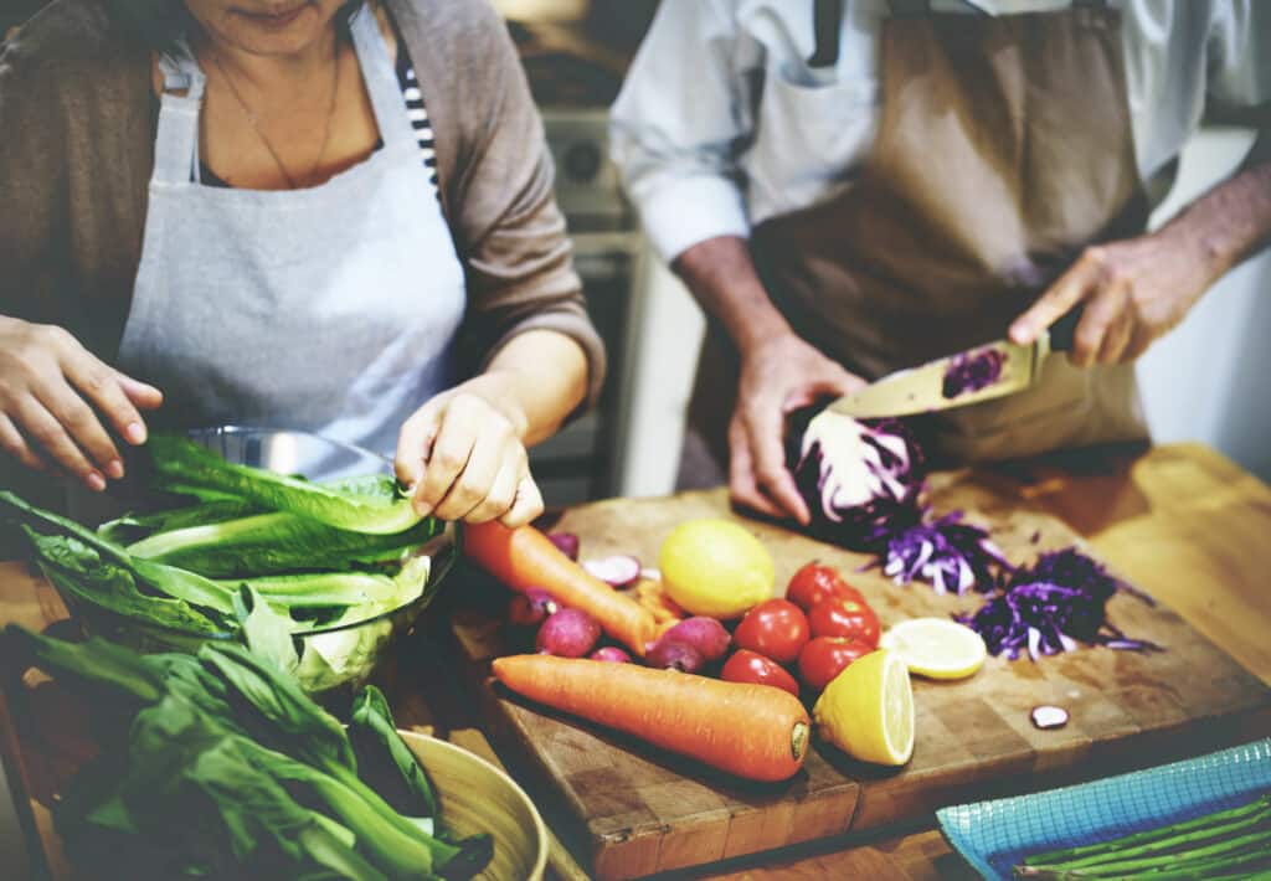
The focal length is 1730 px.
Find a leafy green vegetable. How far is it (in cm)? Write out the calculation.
Position in the image: (231, 777)
Endpoints: (6, 628), (472, 872)
Span in pixels = sqrt((472 - 6)^2 + (872 - 628)^2) = 526 px
Physical span ≈ 26.5 cm
Depth = focal length * physical span / span in pixels = 1730 * 26.5 / 526 = 87.2 cm
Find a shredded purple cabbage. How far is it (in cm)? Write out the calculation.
Position in the image: (1053, 609)
Endpoints: (958, 619), (1145, 599)
Span in pixels = sqrt((1145 - 958)^2 + (619 - 599)^2) = 188 px
Physical span ≈ 13.0 cm
Depth = focal length * physical span / span in pixels = 1730 * 13.0 / 188 = 119.6 cm
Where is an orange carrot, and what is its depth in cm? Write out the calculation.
Position in the image: (672, 711)
Endpoints: (493, 665), (806, 743)
Span in pixels = sqrt((806 - 493)^2 + (743 - 665)^2) = 323 px
Physical span ≈ 19.5 cm
Depth = focal length * physical span / span in pixels = 1730 * 19.5 / 323 = 104.4 cm
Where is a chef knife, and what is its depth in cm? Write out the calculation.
Position in the image: (955, 366)
Endpoints: (830, 410), (1071, 341)
Span in pixels = sqrt((1071 - 830)^2 + (410 - 341)^2) = 251 px
Physical span ≈ 19.5 cm
Depth = focal length * physical span / span in pixels = 1730 * 19.5 / 251 = 134.4 cm
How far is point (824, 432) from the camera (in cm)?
133.2
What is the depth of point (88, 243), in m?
1.032
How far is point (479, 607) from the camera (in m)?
1.180
